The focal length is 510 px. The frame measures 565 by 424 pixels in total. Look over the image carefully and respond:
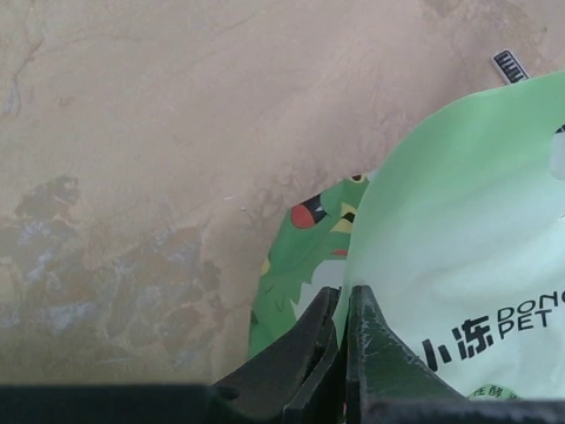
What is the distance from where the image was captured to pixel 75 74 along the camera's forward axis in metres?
0.380

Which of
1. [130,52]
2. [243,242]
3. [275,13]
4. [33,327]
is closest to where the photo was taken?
[33,327]

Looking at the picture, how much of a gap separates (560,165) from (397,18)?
0.329 meters

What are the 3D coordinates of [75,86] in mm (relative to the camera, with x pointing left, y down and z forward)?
(139, -86, 377)

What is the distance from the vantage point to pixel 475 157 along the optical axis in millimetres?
158

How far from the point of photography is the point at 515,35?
1.528 ft

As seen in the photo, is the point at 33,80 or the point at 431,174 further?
the point at 33,80

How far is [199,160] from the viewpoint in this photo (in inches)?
14.56

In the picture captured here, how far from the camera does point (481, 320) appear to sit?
159mm

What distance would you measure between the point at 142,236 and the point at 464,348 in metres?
0.238

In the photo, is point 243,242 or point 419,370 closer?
point 419,370

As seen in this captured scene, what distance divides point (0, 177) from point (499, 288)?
311 millimetres

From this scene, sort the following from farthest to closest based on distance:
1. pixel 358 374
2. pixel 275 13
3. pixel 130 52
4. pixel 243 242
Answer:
1. pixel 275 13
2. pixel 130 52
3. pixel 243 242
4. pixel 358 374

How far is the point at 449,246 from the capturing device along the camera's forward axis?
15.6cm

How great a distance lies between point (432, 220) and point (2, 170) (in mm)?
293

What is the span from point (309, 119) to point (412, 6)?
0.167 m

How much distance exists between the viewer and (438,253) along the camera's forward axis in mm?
156

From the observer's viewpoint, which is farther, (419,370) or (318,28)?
(318,28)

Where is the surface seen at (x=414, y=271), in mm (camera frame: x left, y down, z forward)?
(-42, 19, 155)

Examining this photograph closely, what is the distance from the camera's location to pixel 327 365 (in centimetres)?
8.7

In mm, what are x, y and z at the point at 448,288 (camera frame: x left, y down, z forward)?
(-54, 25, 157)

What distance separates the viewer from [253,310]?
0.337 m

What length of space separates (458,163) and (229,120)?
0.827ft
